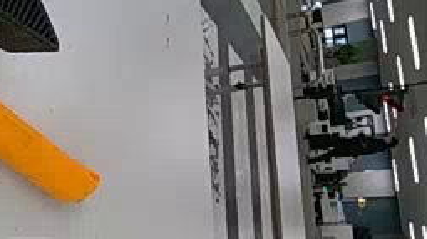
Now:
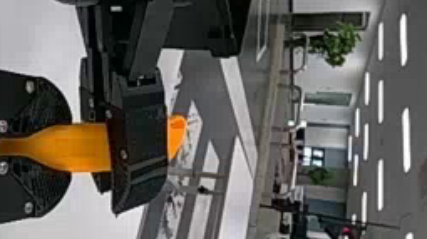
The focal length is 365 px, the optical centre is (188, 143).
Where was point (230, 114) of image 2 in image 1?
[241, 12]
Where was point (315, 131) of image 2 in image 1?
[332, 8]
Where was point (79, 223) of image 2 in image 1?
[156, 99]
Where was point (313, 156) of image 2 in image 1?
[335, 35]
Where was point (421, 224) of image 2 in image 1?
out of view
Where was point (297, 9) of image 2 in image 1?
out of view
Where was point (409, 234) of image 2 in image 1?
out of view
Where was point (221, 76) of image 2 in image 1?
out of view
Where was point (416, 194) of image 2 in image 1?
out of view
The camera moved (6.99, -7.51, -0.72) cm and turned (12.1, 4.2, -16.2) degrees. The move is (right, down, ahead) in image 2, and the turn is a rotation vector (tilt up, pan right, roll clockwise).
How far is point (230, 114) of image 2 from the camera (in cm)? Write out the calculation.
In image 1: (241, 12)
Lens distortion: small
Corrected for the turn = (241, 12) rotated by (-12.1, -4.2, 16.2) degrees = (234, 109)
Disparity in y = 109 - 114 = -5 px, too small to triangulate
Depth ~ 469.1 cm
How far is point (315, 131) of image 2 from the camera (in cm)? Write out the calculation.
In image 1: (332, 8)
Lens distortion: small
Corrected for the turn = (332, 8) rotated by (-12.1, -4.2, 16.2) degrees = (316, 130)
Disparity in x = 316 - 315 = 1 px, too small to triangulate
Depth ~ 1227.3 cm
